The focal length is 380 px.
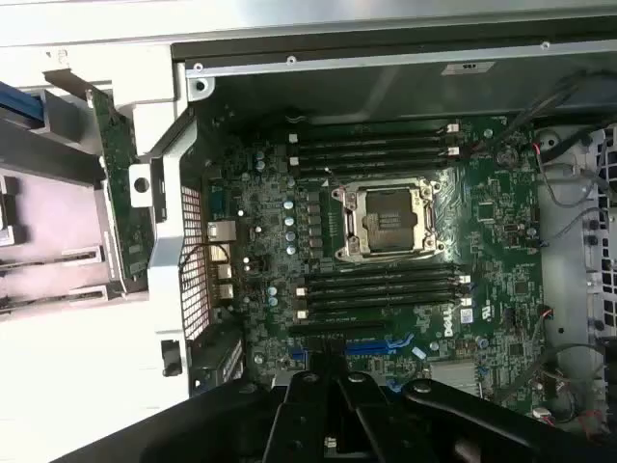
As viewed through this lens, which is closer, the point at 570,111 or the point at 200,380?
the point at 200,380

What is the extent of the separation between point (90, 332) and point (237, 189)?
0.203 meters

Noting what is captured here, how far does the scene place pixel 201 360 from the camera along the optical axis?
0.252 meters

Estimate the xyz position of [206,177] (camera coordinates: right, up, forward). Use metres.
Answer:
(-0.087, 0.050, 0.327)

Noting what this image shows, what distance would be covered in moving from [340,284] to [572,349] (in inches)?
9.28

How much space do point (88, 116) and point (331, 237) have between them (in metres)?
0.259

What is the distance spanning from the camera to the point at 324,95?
0.283 m

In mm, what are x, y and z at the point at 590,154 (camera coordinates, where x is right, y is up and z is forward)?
(278, 80, 369)

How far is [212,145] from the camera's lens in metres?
0.270

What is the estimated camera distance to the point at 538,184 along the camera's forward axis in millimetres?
356

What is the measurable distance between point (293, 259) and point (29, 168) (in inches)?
8.51

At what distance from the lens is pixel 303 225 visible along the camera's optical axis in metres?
0.352

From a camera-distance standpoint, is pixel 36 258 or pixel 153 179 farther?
pixel 36 258

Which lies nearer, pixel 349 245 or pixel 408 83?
pixel 408 83

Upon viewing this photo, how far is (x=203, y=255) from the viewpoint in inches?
12.40

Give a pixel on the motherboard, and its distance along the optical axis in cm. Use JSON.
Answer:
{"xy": [492, 213], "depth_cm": 35.5}

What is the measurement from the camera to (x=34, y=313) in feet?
1.193

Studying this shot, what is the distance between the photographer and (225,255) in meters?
0.326
